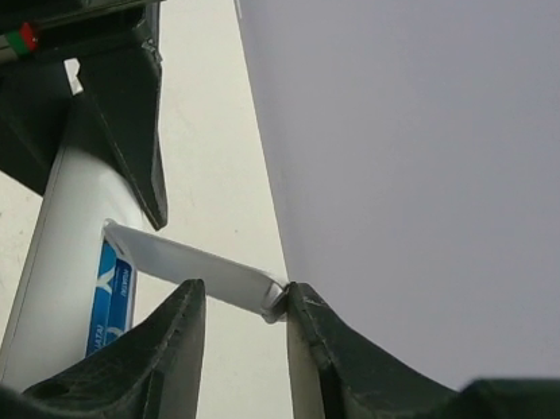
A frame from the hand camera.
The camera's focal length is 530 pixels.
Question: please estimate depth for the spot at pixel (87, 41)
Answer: The depth is 0.140m.

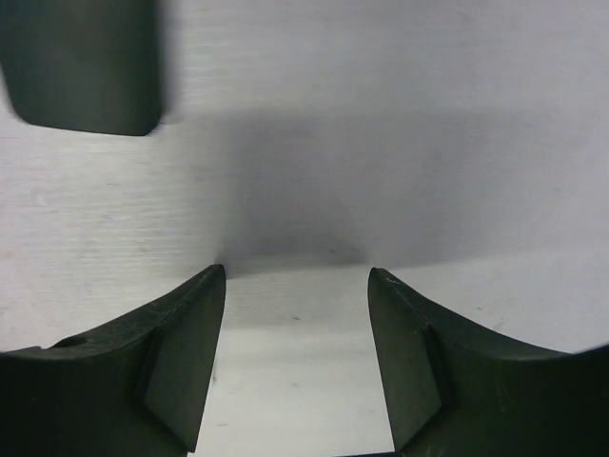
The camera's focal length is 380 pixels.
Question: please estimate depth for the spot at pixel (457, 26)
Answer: The depth is 0.103m.

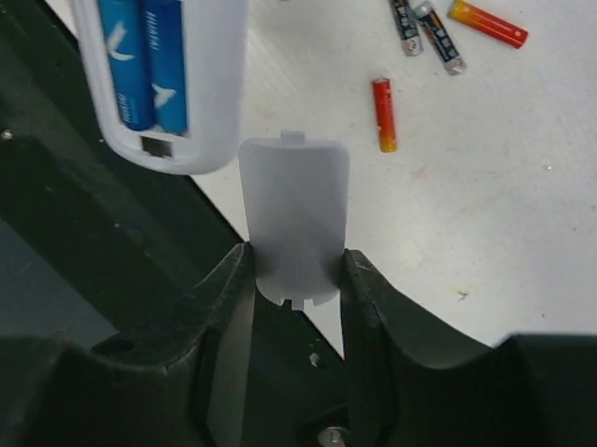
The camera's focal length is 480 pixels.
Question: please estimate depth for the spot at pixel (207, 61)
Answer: The depth is 0.120m.

